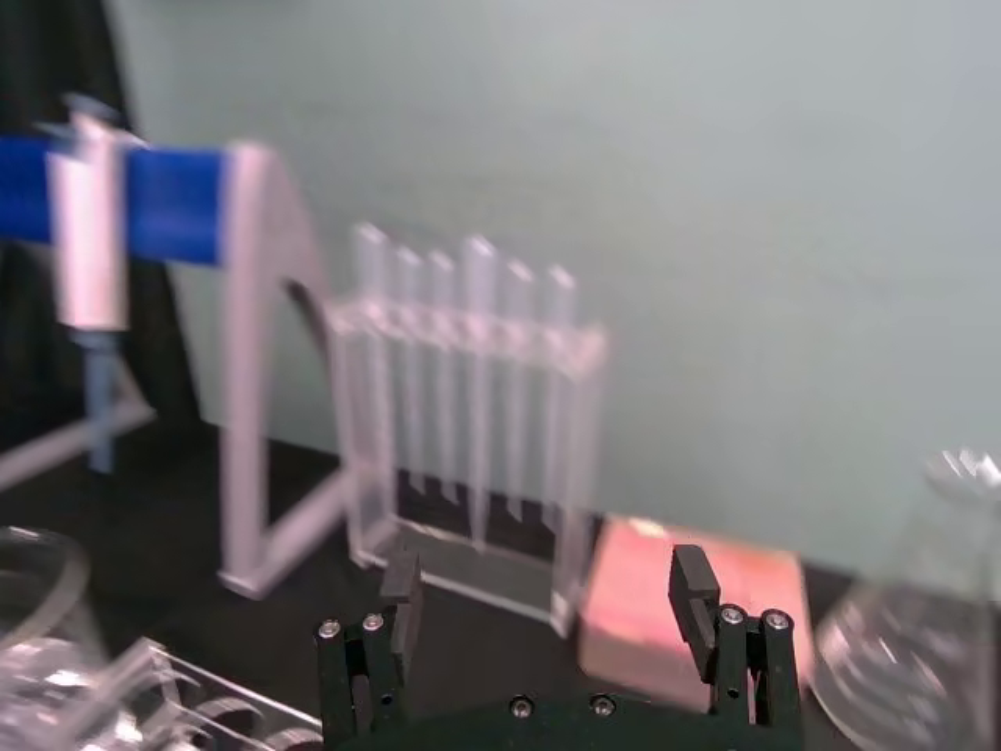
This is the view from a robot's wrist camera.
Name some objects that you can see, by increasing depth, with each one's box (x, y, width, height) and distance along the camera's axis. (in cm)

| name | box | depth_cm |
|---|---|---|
| glass beaker | [812, 451, 189, 300] | 29.5 |
| clear plastic pipette | [463, 238, 34, 311] | 32.4 |
| clear plastic pipette | [505, 261, 30, 260] | 32.8 |
| pink box | [579, 518, 234, 192] | 33.3 |
| clear plastic pipette | [430, 252, 28, 250] | 33.9 |
| clear plastic pipette | [397, 247, 28, 246] | 34.7 |
| clear plastic pipette | [355, 225, 41, 288] | 35.2 |

